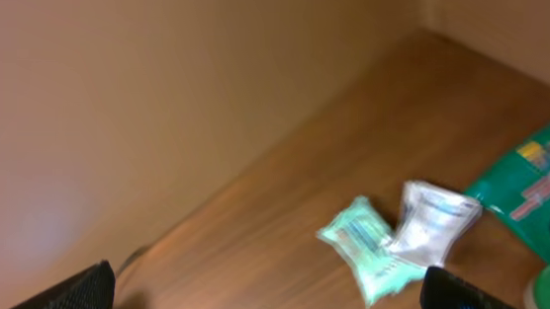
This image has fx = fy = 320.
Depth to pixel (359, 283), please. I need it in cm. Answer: Roughly 41.9 centimetres.
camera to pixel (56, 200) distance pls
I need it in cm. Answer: Roughly 43.4 centimetres.
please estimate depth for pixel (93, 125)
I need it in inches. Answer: Roughly 15.4 inches.
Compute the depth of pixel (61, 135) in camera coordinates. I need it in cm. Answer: Roughly 37.9 centimetres.
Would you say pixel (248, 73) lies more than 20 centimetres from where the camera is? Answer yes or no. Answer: Yes.
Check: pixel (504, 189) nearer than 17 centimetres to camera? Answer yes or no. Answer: No.
